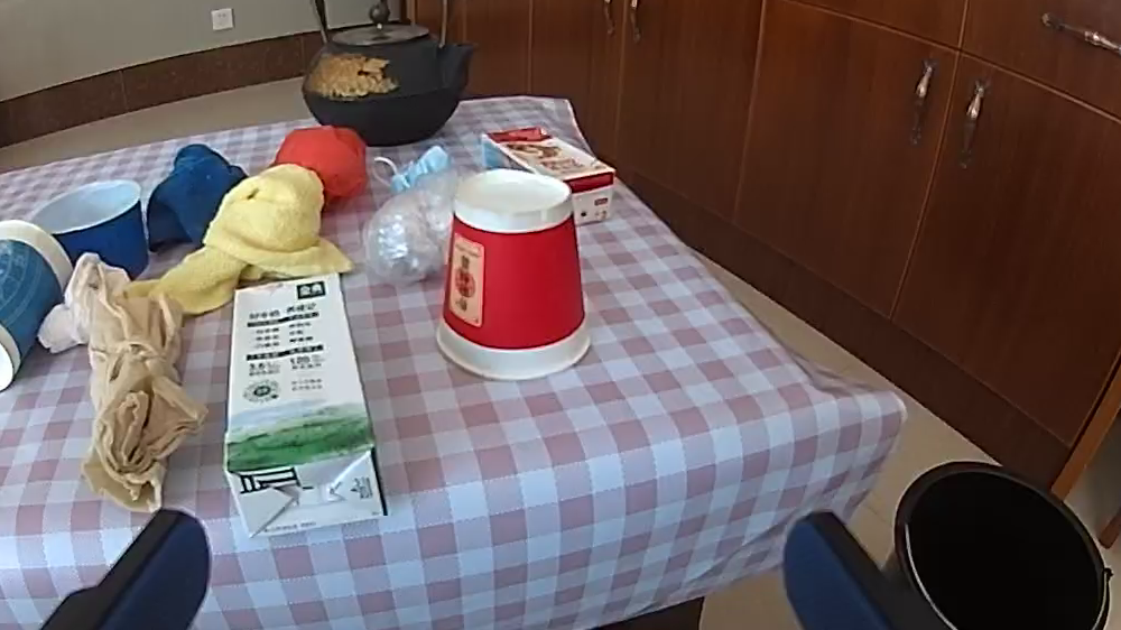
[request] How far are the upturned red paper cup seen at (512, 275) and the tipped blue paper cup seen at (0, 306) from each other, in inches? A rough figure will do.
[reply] 11 inches.
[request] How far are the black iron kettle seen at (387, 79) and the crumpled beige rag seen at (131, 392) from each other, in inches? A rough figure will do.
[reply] 15 inches.
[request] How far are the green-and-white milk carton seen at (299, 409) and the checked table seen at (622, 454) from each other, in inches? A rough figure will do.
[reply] 5 inches.
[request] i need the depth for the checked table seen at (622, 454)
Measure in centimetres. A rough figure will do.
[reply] 28 centimetres.
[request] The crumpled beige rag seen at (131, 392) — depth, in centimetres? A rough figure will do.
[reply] 25 centimetres.
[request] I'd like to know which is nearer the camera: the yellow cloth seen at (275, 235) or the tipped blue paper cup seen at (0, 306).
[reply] The tipped blue paper cup.
